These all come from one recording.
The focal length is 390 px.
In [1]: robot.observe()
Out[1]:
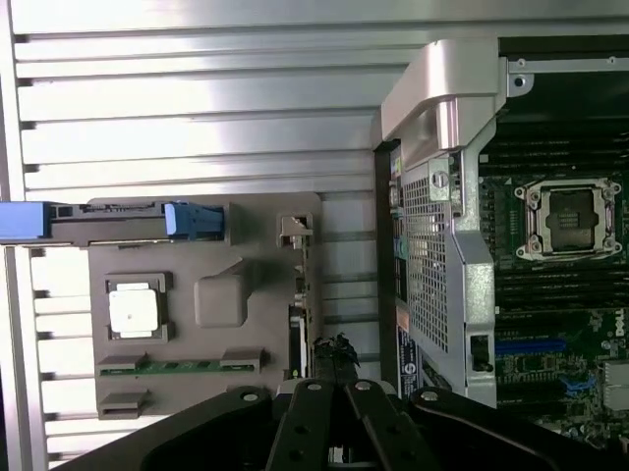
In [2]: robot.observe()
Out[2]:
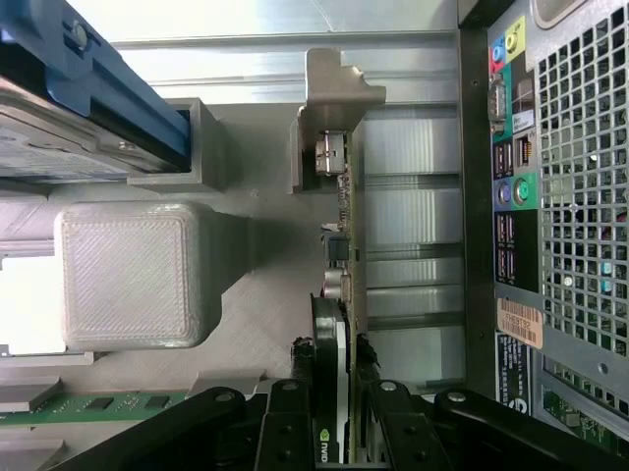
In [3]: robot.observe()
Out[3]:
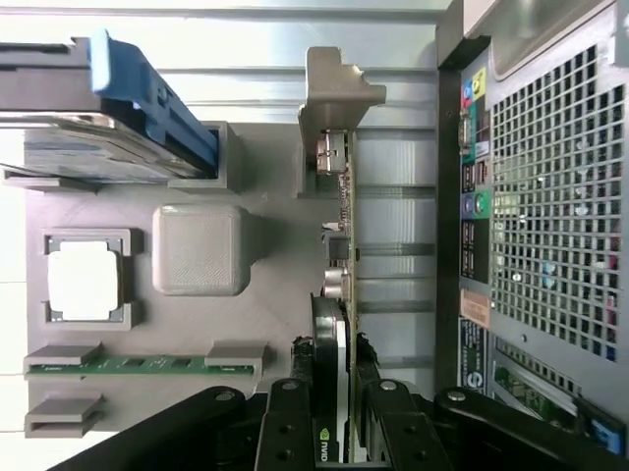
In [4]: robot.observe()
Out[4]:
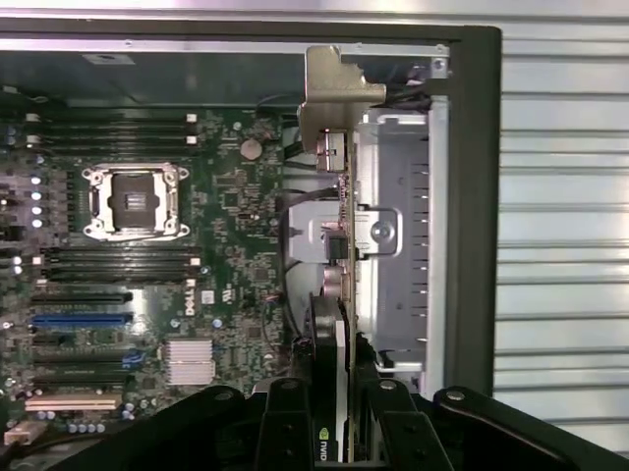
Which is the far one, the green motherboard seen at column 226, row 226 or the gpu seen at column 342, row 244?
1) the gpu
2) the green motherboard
2
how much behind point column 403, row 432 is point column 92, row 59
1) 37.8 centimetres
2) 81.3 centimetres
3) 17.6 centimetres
3
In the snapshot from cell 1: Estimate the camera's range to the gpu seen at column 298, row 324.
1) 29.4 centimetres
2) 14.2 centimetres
1
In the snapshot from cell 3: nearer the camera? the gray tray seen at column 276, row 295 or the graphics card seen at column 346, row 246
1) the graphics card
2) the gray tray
1
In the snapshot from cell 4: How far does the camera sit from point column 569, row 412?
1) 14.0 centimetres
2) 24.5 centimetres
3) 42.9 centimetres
3
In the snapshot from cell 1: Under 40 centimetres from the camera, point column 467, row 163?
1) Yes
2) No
1
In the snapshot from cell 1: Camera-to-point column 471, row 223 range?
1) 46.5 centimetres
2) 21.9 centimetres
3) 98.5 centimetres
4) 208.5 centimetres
2
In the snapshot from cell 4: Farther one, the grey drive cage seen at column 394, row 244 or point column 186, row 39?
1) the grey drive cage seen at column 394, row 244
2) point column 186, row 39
1
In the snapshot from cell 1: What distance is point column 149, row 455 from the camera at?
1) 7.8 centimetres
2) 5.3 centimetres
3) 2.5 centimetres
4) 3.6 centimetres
1
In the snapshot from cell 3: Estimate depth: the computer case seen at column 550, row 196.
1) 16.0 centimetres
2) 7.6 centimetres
1
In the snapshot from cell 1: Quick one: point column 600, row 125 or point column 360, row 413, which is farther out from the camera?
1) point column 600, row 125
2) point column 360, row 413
1
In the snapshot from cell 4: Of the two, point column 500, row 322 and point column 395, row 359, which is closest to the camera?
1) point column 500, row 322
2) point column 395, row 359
2
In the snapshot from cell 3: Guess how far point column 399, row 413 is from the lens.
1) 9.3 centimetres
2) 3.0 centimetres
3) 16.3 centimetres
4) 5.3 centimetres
1
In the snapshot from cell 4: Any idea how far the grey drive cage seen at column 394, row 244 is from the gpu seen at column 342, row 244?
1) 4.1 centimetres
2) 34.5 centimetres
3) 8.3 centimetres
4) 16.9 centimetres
4
